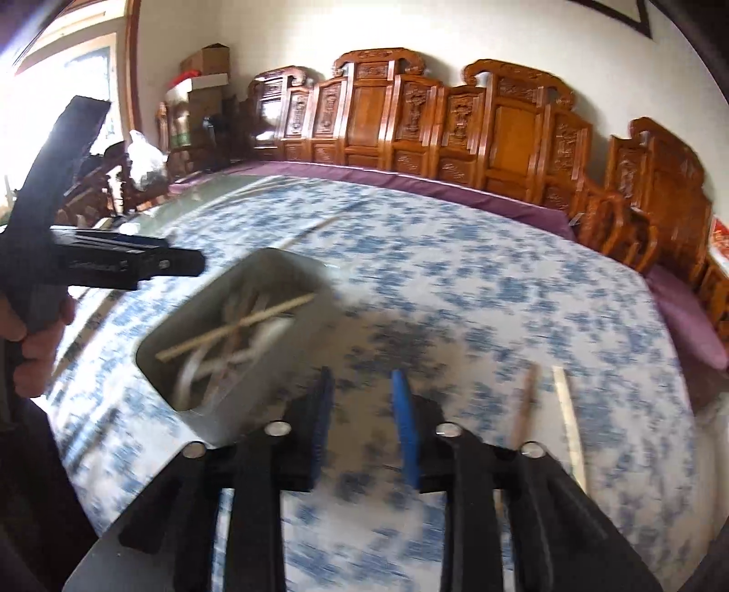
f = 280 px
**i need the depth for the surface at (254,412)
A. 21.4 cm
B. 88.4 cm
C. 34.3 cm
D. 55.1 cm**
A

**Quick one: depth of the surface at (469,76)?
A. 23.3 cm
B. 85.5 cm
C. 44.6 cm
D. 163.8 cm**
B

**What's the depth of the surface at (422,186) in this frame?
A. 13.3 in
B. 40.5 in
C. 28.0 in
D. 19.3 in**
B

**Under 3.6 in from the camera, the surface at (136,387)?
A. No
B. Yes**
A

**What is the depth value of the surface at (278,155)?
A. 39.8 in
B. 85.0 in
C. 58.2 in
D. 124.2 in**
C

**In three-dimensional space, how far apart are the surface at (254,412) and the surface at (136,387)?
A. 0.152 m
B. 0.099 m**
A

